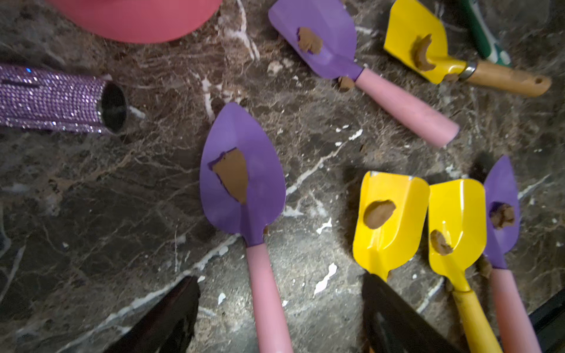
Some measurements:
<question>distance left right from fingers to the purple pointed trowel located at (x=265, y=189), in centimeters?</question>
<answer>It's 1.0 cm to the left.</answer>
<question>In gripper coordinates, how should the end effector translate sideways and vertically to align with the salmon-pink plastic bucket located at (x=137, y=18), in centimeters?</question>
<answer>Move the gripper 10.1 cm to the left and 11.6 cm up.</answer>
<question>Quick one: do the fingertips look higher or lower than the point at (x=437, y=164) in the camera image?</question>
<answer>The fingertips are lower in the camera image.</answer>
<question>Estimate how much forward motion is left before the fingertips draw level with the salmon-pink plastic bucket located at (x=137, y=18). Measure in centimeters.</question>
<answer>Roughly 11.3 cm.</answer>
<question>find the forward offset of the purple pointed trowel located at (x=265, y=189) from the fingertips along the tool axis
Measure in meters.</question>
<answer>Close to 0.088 m.</answer>
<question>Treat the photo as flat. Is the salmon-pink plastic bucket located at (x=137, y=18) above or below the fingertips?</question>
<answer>The salmon-pink plastic bucket located at (x=137, y=18) appears above the fingertips in the photo.</answer>
